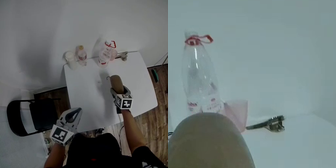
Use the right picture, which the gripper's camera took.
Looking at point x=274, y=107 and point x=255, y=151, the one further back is point x=274, y=107.
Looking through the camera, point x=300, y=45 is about 46.9 centimetres away.
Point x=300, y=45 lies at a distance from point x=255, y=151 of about 41.6 centimetres.
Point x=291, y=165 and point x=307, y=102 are 32.9 centimetres apart.
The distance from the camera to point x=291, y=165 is 24.0 centimetres.
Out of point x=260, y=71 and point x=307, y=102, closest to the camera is point x=260, y=71.
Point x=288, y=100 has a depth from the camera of 48.2 centimetres.
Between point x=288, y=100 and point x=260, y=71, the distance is 16.7 centimetres.
